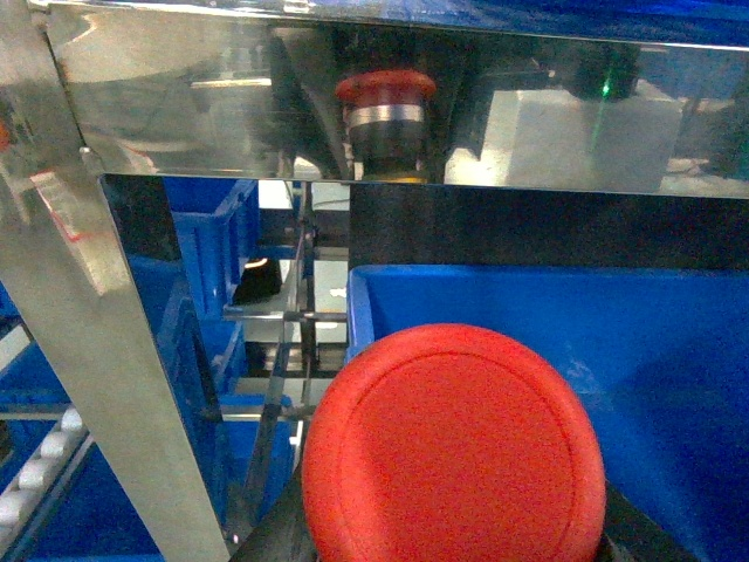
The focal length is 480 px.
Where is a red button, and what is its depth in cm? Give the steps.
Location: (455, 450)
Opposite edges: (306, 443), (598, 443)
Size in the image = 598 - 306 = 292 px
True size ~ 4.0 cm
Distance from the camera = focal length * true size / size in the image = 480 * 4.0 / 292 = 6.6 cm
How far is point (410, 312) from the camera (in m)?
0.470
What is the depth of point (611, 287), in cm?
47.6
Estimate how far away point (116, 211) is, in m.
0.125
